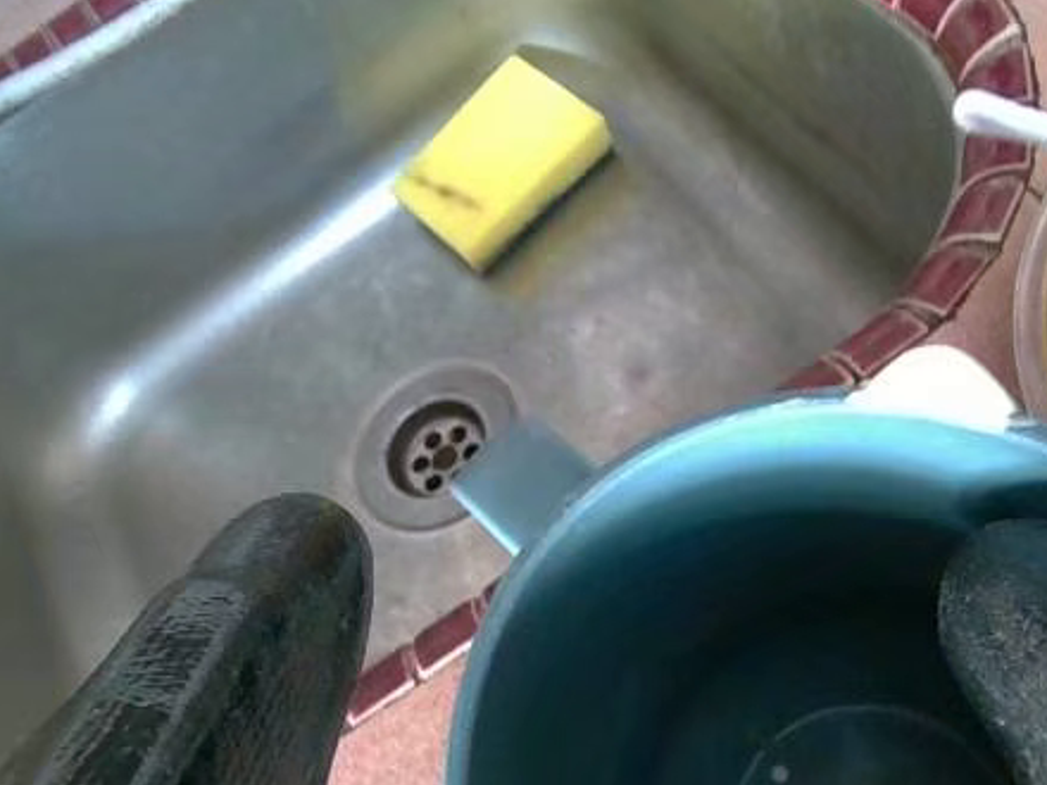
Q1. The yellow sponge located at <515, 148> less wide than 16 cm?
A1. yes

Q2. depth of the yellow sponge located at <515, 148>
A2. Around 45.6 cm.

